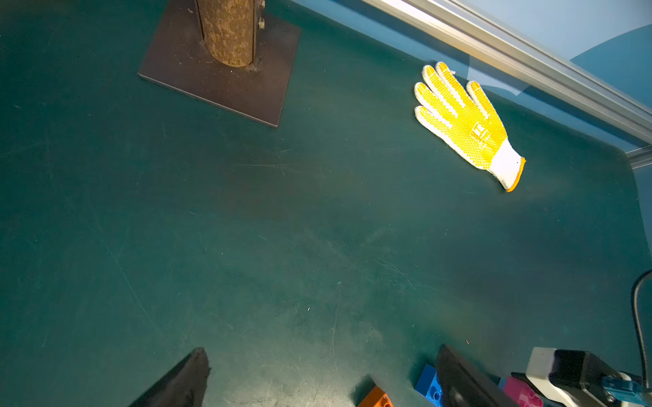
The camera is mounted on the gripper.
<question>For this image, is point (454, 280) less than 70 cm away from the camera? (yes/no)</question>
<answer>yes</answer>
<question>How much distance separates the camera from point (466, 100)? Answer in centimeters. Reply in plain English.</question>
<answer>The camera is separated from point (466, 100) by 37.0 cm.</answer>
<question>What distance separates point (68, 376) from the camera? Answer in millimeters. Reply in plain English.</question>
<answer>Along the camera's viewing axis, point (68, 376) is 179 mm out.</answer>
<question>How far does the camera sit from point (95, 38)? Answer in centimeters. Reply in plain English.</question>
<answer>The camera is separated from point (95, 38) by 23.2 cm.</answer>
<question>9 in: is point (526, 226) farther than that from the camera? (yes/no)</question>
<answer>yes</answer>
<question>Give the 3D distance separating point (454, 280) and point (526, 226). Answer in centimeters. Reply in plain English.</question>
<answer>The Euclidean distance from point (454, 280) to point (526, 226) measures 18.1 cm.</answer>
